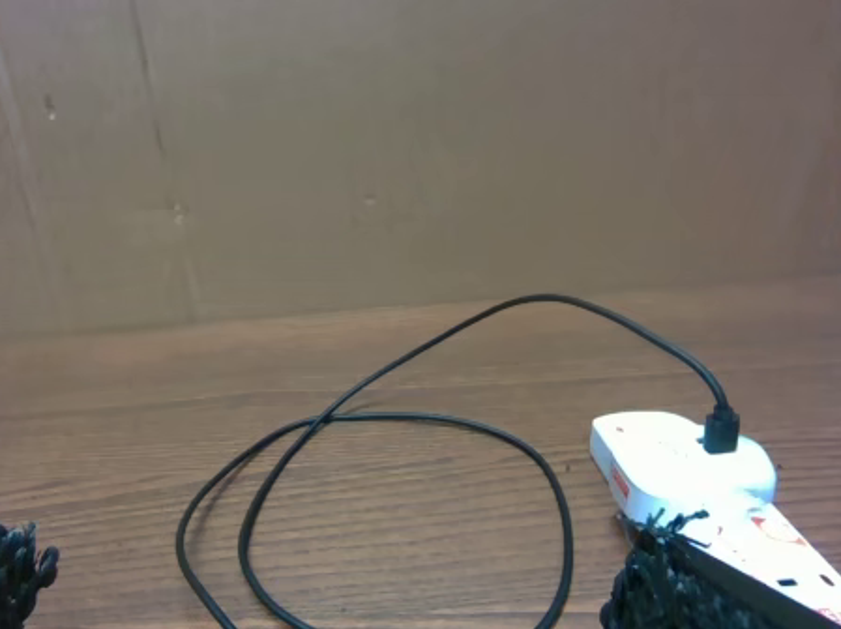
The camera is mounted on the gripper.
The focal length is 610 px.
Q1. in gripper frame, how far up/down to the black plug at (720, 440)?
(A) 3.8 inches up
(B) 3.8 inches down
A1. (B)

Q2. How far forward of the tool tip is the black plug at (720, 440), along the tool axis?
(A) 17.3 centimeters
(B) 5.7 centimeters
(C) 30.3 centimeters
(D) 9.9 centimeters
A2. (A)

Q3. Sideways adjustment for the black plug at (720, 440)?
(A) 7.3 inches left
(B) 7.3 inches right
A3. (B)

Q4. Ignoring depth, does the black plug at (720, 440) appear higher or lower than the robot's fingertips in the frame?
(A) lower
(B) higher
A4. (B)

